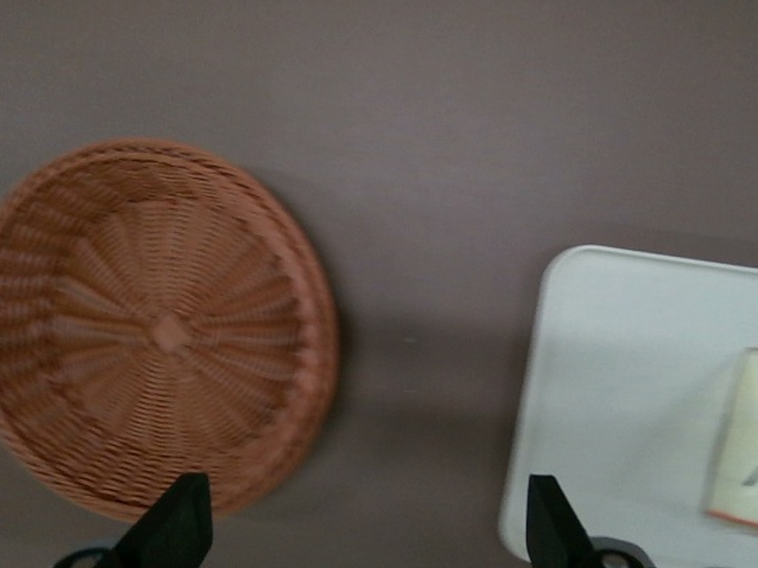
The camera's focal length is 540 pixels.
**Check the distance from my fingertips to the basket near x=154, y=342. (Unit: m) Round it. Tell me briefly.**
About 0.35 m straight-line.

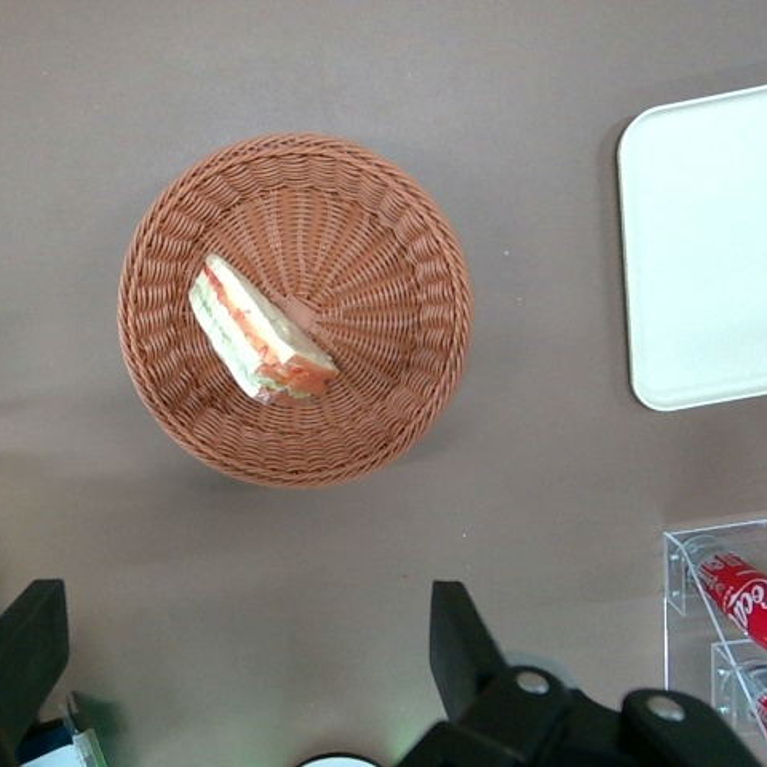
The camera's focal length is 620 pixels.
**Check the distance from my fingertips to the basket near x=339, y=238. (Unit: m) Round it. Tell me briefly.**
About 0.42 m straight-line.

